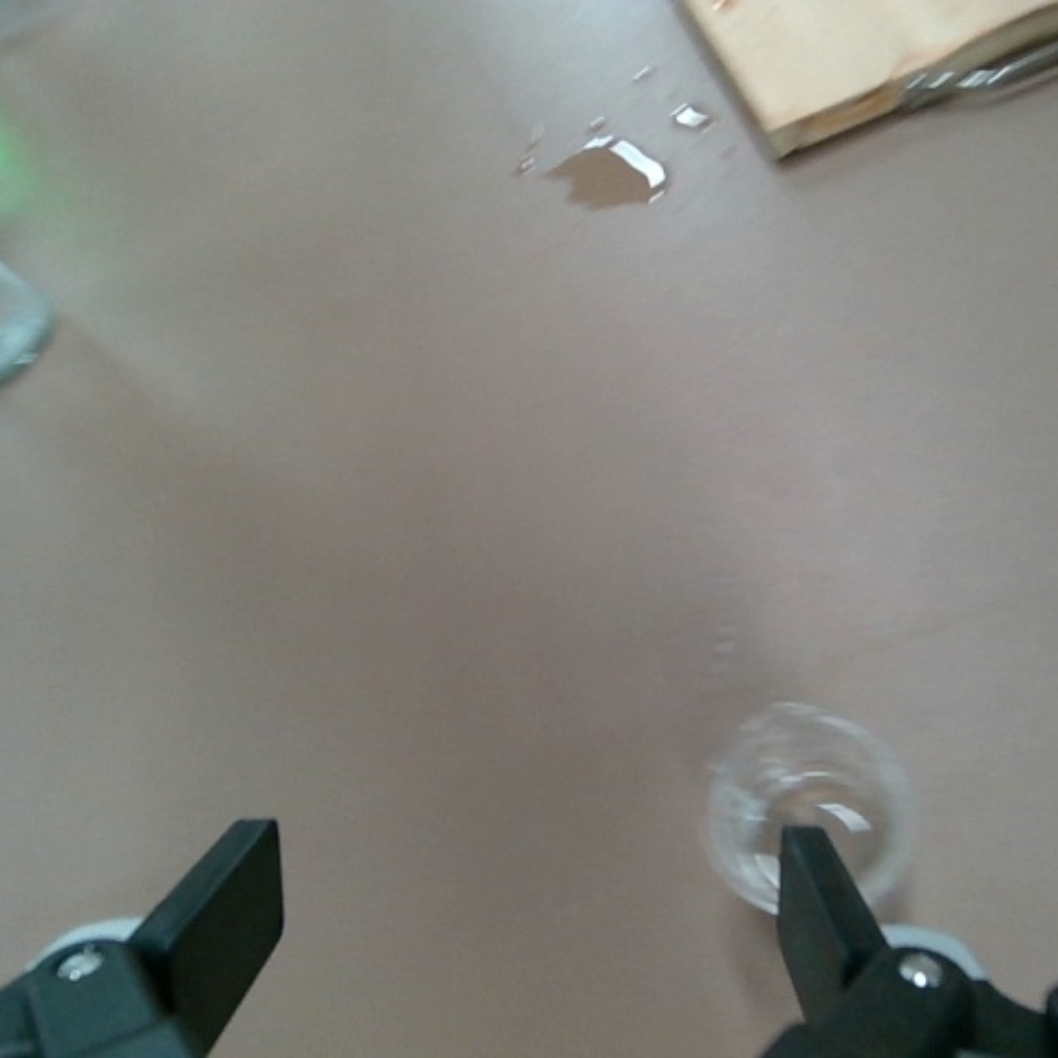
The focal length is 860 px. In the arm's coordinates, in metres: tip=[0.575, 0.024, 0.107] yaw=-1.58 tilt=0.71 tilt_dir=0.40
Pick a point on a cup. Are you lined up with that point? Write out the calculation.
Cup: at (810, 810)
Spot straight below the gripper: (679, 909)
Offset right in the image ~ 0.042 m
Offset up in the image ~ 0.025 m
Image right, in the arm's axes = (cos(yaw), sin(yaw)) = (cos(-1.58), sin(-1.58)) = (-0.009, -1.000)
Image up, in the arm's axes = (-sin(yaw), cos(yaw)) = (1.000, -0.009)
Move = offset right * image right + offset up * image up = 0.042 * (-0.009, -1.000) + 0.025 * (1.000, -0.009) = (0.025, -0.042) m
Target = tip + move = (0.575, 0.024) + (0.025, -0.042) = (0.600, -0.018) m
Length of the move = sqrt(0.025**2 + (-0.042)**2) = 0.049 m
Lined up (within 0.02 m)? 0.049 >= 0.02, so no
